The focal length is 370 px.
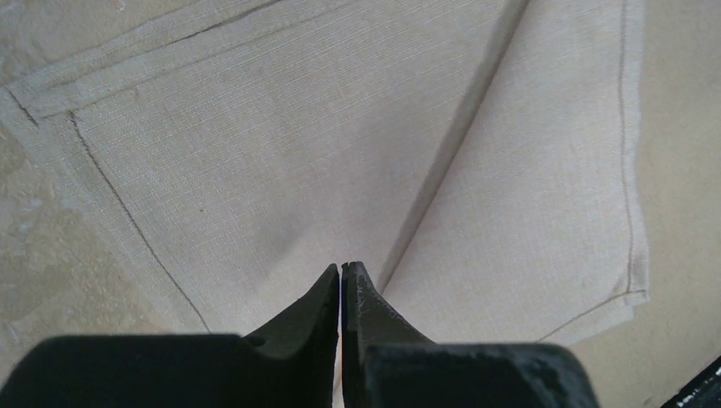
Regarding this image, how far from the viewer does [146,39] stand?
144 mm

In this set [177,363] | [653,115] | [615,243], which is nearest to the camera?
[177,363]

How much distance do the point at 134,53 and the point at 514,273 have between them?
0.222m

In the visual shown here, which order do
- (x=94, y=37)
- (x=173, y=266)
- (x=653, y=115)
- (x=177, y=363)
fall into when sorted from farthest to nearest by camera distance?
(x=653, y=115)
(x=173, y=266)
(x=94, y=37)
(x=177, y=363)

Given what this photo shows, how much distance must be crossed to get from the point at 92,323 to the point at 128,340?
0.632 feet

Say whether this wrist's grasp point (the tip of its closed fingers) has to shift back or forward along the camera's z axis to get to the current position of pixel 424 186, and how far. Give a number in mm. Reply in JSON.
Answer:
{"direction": "forward", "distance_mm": 40}

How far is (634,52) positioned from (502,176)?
9.0cm

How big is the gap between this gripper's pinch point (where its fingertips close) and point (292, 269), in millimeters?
53

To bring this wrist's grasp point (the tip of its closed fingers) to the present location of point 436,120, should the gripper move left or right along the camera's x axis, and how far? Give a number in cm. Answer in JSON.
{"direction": "right", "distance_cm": 4.2}

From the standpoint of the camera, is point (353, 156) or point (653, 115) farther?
point (653, 115)

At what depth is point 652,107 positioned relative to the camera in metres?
0.197

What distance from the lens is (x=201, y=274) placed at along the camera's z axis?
18.3 centimetres

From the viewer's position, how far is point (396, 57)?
0.164 meters

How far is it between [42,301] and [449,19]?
231 millimetres

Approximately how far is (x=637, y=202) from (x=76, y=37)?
0.294 meters

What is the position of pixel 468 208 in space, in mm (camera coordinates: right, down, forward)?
(56, 1, 198)

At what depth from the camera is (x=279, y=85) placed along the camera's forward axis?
6.27 inches

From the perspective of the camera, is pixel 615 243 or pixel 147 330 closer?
pixel 147 330

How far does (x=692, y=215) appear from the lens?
0.231 meters

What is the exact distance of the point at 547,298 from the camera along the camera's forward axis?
0.763 feet

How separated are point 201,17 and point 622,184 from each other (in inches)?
9.22

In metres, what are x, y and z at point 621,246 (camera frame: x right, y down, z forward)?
(0.162, 0.024, 0.228)

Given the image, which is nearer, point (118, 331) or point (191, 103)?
point (191, 103)

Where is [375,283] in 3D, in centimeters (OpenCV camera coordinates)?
(0.5, 4.2, 20.4)

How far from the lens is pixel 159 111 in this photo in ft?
0.505

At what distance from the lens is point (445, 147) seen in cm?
18.3

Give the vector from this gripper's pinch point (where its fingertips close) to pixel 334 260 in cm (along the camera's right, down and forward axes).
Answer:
(-0.9, 0.3, 4.6)
